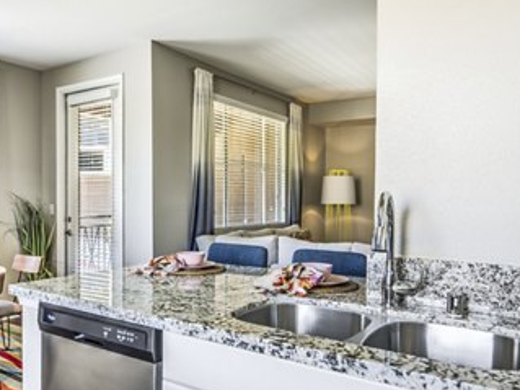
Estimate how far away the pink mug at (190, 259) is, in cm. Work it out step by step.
Edges: (176, 258), (205, 257)
True span ≈ 13.4 cm
Span in the image = √((205 − 176)² + (258 − 257)²) = 29 px
Focal length ≈ 460 px
Distance = focal length × true span / span in the image = 460 × 13.4 / 29 = 212.6 cm
